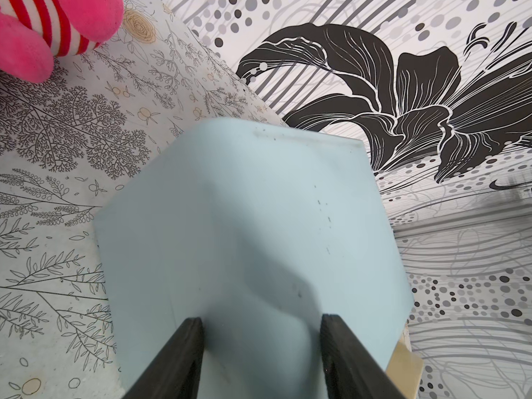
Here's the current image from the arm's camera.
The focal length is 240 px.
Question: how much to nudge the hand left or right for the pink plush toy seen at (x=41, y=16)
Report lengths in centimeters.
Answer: Left by 14.1 cm

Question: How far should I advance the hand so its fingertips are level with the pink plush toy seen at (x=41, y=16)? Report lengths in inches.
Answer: 4.9 in

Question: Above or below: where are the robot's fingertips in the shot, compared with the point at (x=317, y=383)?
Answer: Above

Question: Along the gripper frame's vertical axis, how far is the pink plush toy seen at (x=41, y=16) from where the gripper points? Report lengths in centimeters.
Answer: Up by 11.1 cm

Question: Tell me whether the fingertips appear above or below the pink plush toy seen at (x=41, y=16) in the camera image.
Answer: Below

